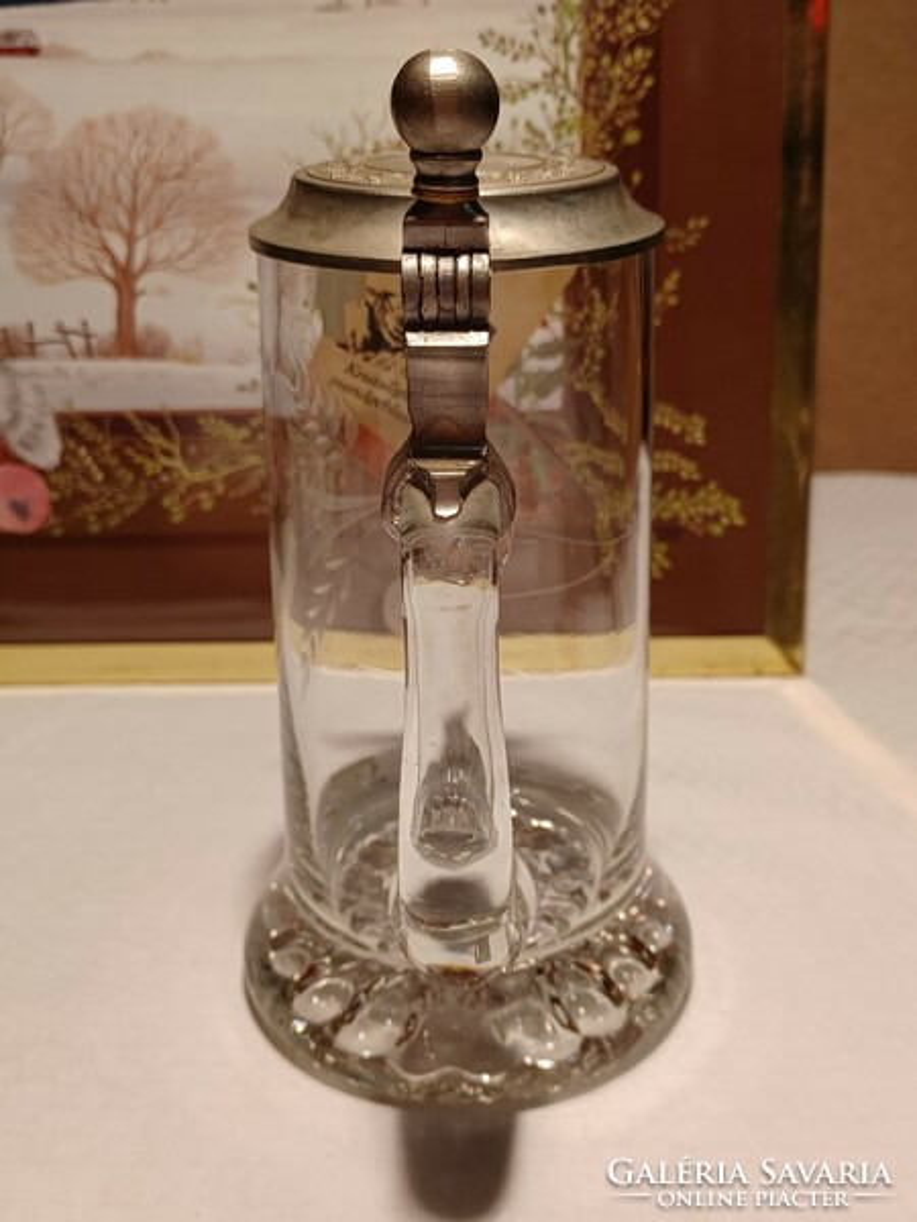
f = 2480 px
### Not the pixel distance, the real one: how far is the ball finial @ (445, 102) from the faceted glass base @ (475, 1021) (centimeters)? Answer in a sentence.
It comes to 20.5 cm.

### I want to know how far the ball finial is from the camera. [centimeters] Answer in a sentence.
The camera is 46.4 cm from the ball finial.

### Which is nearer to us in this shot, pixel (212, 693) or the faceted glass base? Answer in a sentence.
The faceted glass base sits closer.

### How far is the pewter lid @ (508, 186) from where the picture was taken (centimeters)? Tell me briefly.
About 51.3 cm from the camera.

